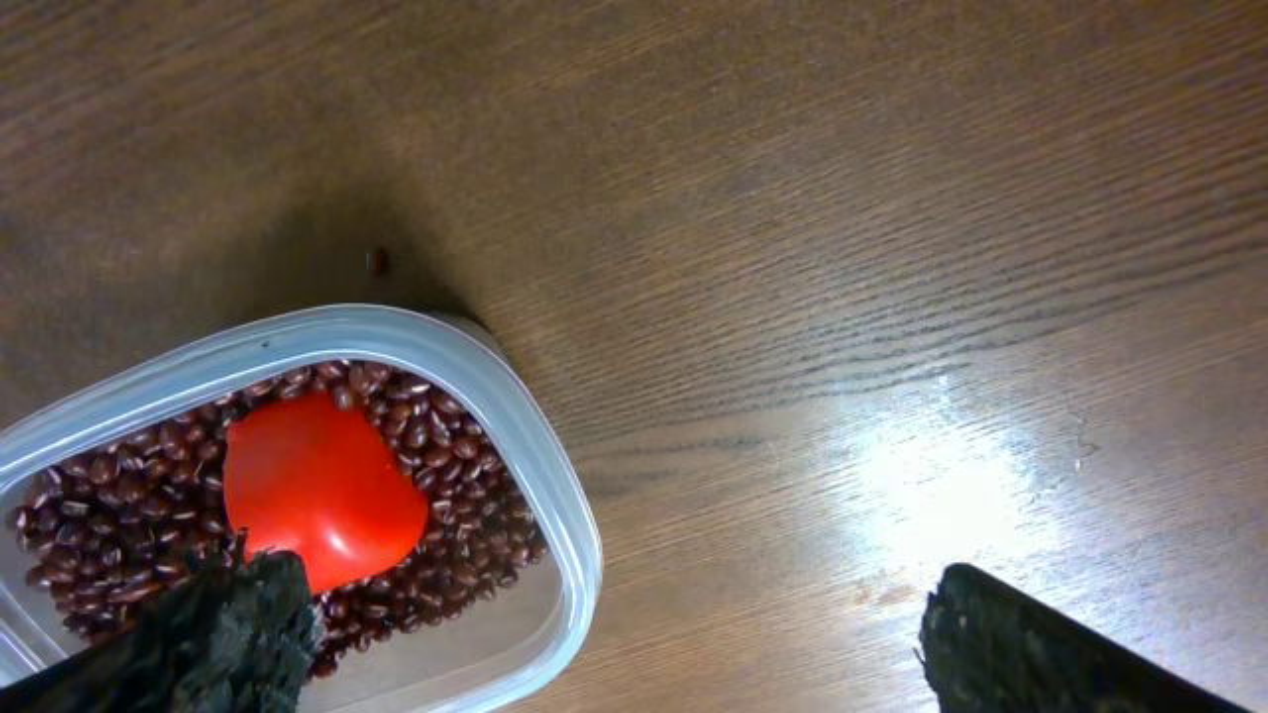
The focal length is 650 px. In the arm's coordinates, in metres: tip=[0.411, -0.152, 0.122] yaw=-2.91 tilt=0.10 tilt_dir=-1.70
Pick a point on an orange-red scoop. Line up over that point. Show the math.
Orange-red scoop: pixel (323, 504)
Spot straight below the gripper: (616, 333)
Gap right in the image ≈ -0.077 m
Gap up in the image ≈ -0.028 m
Image right, in the arm's axes = (cos(yaw), sin(yaw)) = (cos(-2.91), sin(-2.91)) = (-0.973, -0.230)
Image up, in the arm's axes = (-sin(yaw), cos(yaw)) = (0.230, -0.973)
Move = gap right × image right + gap up × image up = -0.077 × (-0.973, -0.230) + (-0.028) × (0.230, -0.973) = (0.068, 0.045) m
Target = tip + move = (0.411, -0.152) + (0.068, 0.045) = (0.479, -0.107) m
Distance to move = √(0.068² + 0.045²) = 0.082 m
Already lined up (within 0.02 m)? 0.082 ≥ 0.02, so no
